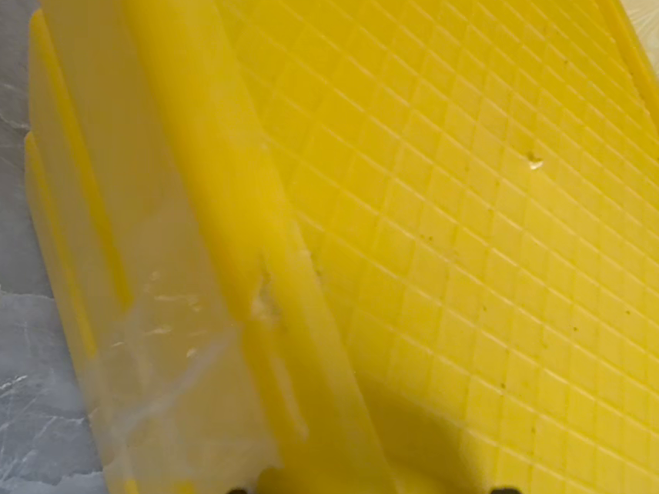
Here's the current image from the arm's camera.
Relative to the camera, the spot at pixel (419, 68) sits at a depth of 0.14 meters.
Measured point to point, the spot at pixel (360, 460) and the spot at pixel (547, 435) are 0.06 meters apart.
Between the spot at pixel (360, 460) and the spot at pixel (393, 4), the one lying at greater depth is the spot at pixel (393, 4).
